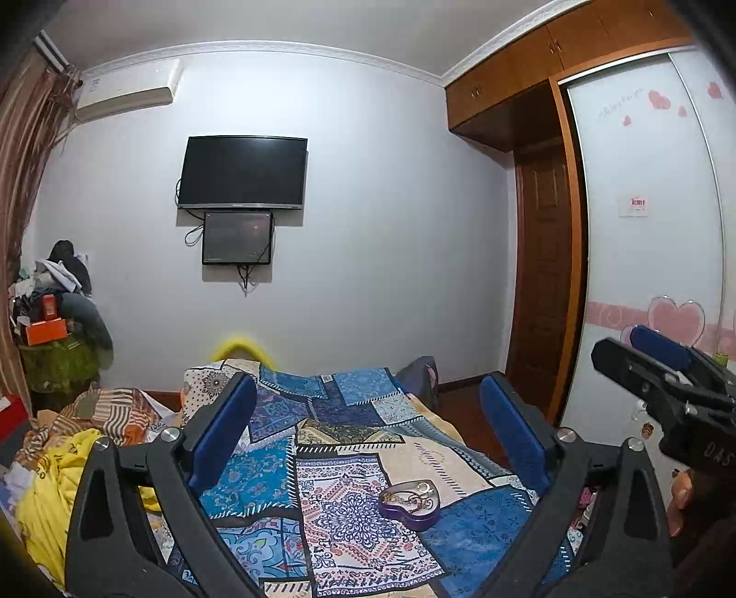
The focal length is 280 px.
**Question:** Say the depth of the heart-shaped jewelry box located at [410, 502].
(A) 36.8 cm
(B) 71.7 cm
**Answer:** (A) 36.8 cm

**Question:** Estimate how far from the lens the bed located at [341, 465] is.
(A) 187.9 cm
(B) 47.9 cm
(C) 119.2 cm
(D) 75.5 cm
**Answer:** (B) 47.9 cm

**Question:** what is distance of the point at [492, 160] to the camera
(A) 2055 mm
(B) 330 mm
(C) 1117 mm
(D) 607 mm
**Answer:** (A) 2055 mm

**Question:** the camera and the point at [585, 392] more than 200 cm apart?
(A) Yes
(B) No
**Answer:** (B) No

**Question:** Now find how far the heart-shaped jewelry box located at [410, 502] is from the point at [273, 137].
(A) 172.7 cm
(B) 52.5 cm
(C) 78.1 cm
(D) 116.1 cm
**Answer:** (A) 172.7 cm

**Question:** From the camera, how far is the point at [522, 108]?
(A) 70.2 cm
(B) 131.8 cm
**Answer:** (B) 131.8 cm

